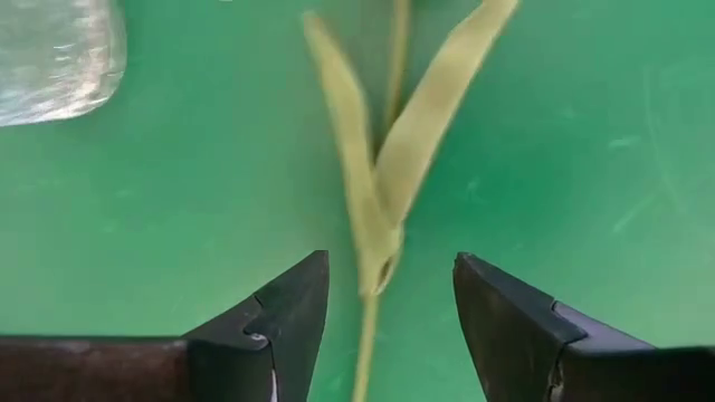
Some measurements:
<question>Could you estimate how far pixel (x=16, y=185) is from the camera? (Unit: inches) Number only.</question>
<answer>5.7</answer>
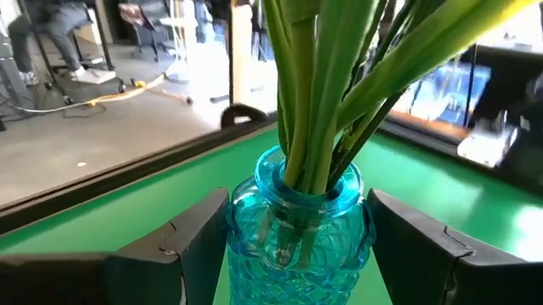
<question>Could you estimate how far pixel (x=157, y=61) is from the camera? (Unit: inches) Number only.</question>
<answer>150.9</answer>
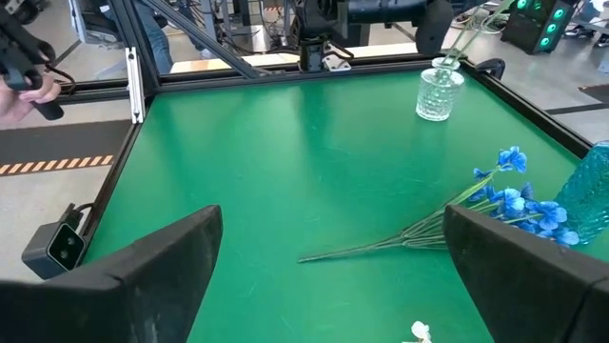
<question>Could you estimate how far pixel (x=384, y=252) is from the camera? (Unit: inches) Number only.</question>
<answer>14.5</answer>
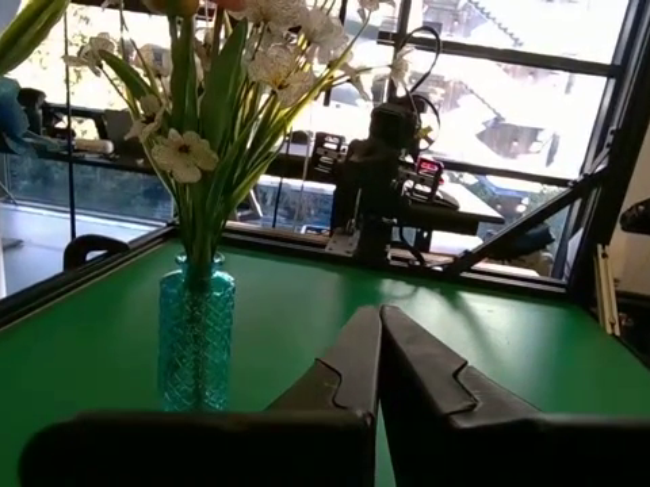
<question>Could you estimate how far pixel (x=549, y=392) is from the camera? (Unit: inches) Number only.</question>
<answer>17.9</answer>
